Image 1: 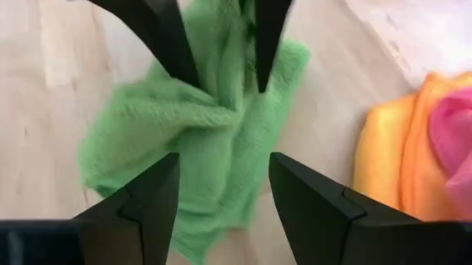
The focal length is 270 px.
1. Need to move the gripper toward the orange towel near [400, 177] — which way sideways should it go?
Right
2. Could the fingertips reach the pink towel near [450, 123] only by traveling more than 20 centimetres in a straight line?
No
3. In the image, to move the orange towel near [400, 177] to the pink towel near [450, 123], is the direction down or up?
Up
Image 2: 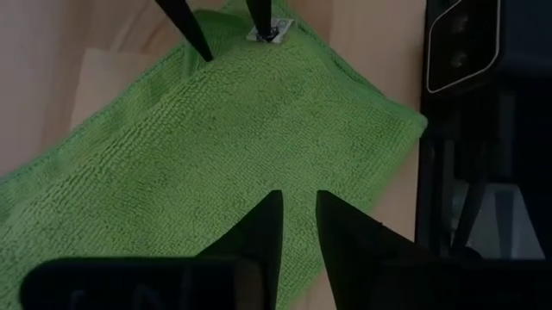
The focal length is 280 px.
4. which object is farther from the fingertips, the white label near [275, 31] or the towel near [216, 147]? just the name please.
The white label
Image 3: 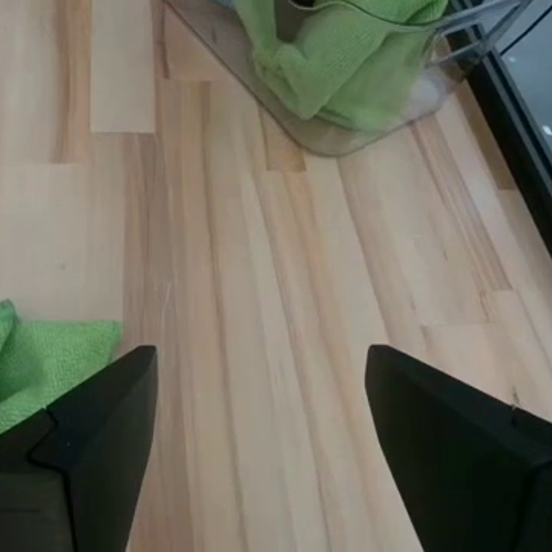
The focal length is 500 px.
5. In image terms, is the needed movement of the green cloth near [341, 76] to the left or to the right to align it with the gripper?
Left
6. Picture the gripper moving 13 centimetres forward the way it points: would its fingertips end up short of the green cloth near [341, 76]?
Yes
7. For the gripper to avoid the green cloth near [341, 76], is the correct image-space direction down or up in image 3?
Down
